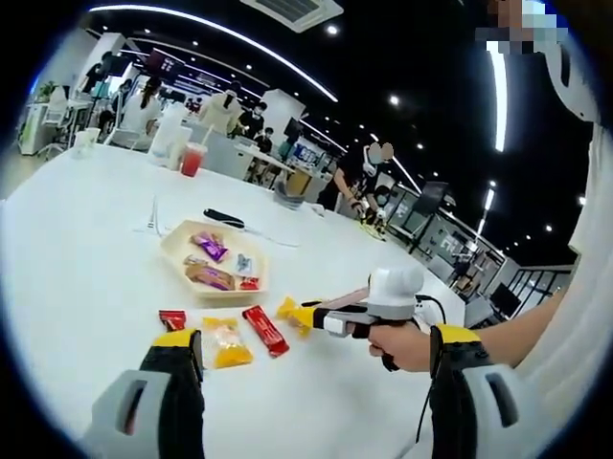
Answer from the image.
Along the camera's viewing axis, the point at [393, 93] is 2.80 metres out.
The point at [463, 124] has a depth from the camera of 2.35 metres.
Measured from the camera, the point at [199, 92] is 4.29 metres away.
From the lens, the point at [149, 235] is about 0.30 metres away.
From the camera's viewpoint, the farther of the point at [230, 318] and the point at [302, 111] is the point at [302, 111].
